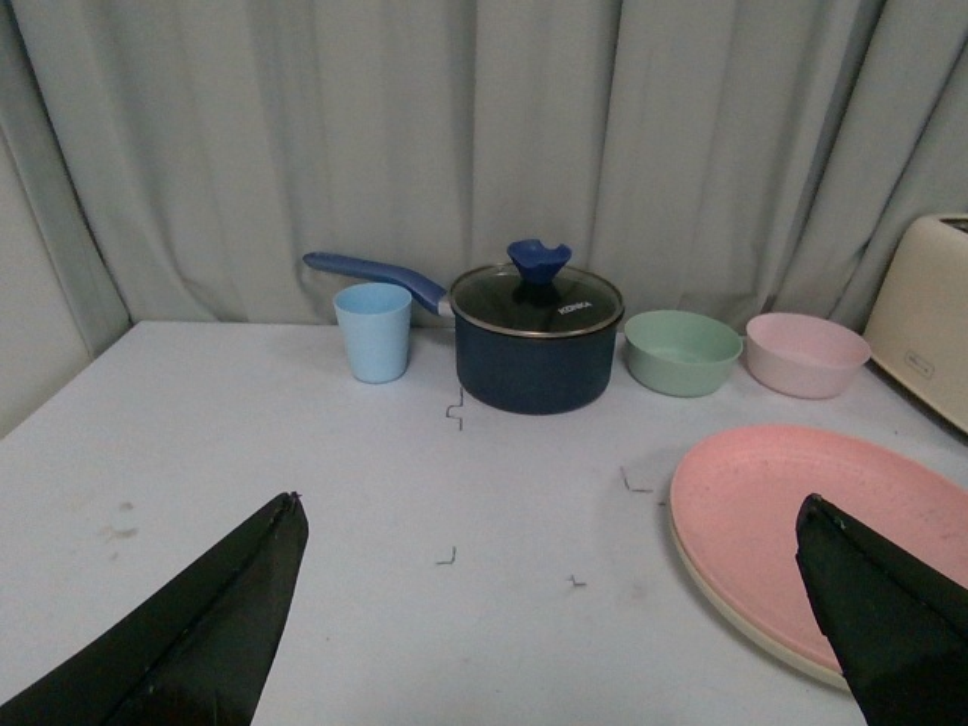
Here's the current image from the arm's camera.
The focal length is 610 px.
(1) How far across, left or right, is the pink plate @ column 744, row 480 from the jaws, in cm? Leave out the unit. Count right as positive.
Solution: 19.8
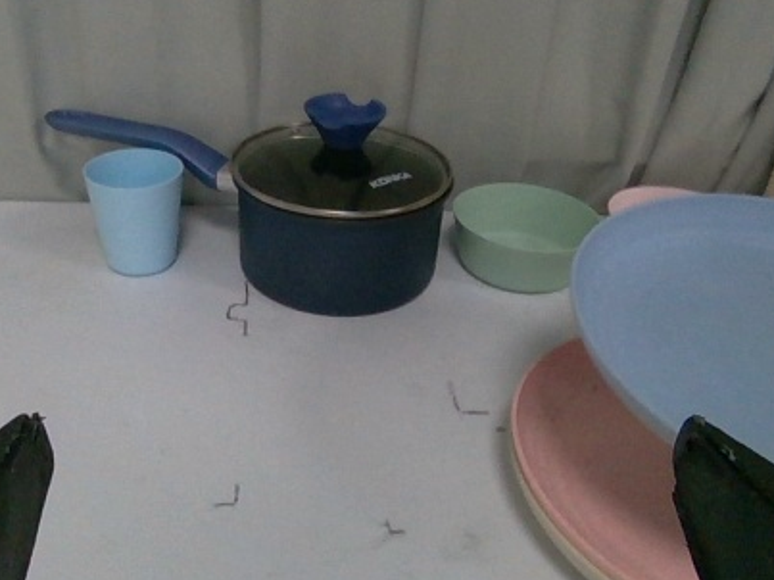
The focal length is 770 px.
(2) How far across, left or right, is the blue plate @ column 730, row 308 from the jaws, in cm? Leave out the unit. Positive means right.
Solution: 23.4
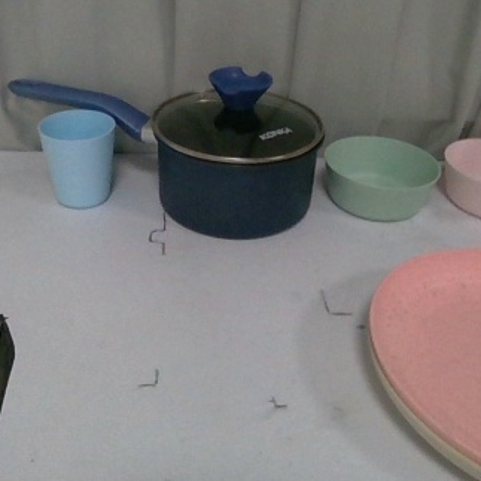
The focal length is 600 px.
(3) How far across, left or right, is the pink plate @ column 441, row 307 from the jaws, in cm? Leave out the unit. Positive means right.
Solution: 19.4
